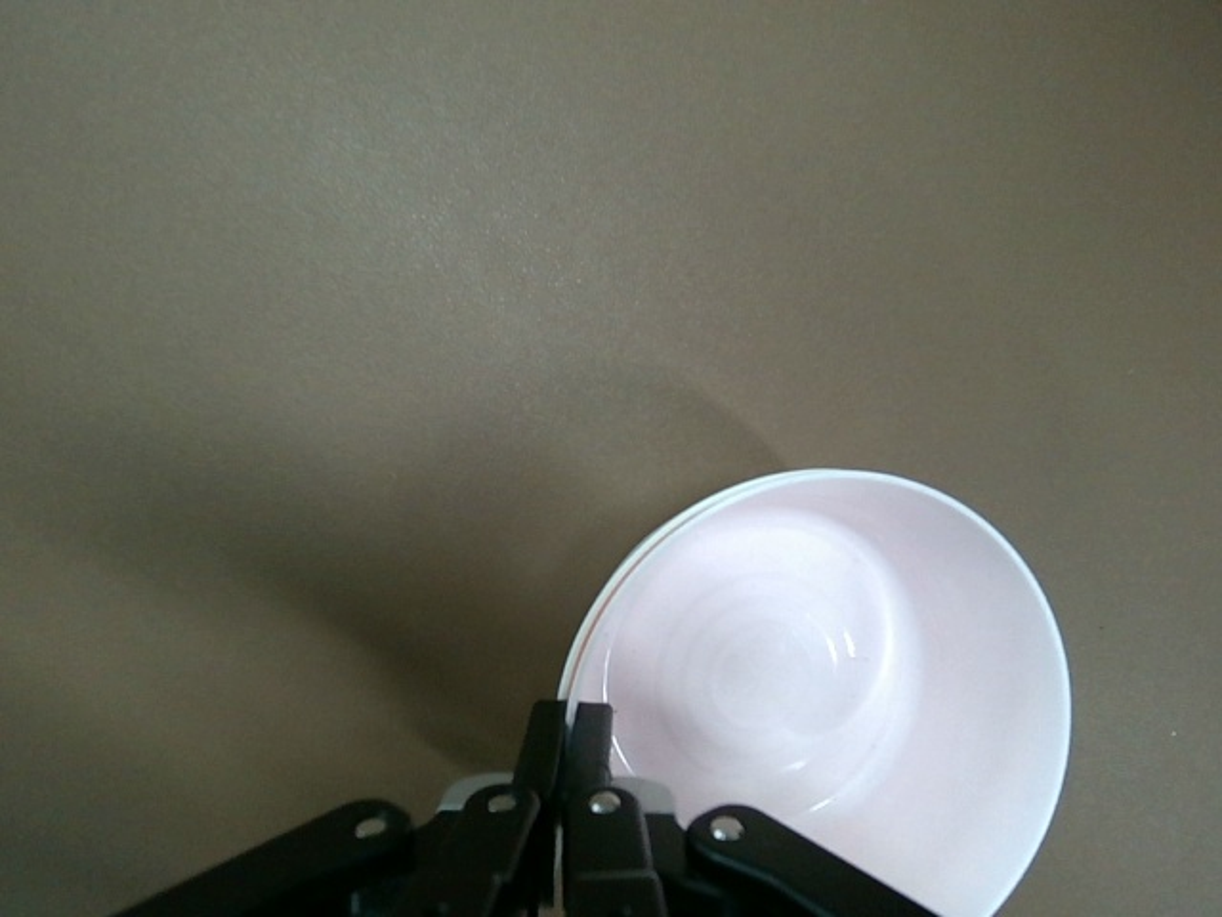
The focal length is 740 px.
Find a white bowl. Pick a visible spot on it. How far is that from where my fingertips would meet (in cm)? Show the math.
Where the fingertips would meet: at (570, 746), depth ≈ 16.4 cm
White bowl: at (825, 650), depth ≈ 20.0 cm
Ahead = object depth − fingertip depth = 20.0 − 16.4 = 3.6 cm
Right of the fingertips ≈ 6.7 cm
Down from the fingertips ≈ -1.3 cm
Distance = √(ahead² + right² + down²) = √(3.6² + 6.7² + (-1.3)²) = 7.7 cm
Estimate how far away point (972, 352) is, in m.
0.218
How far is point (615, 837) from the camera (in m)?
0.108
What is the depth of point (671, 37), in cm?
19.4
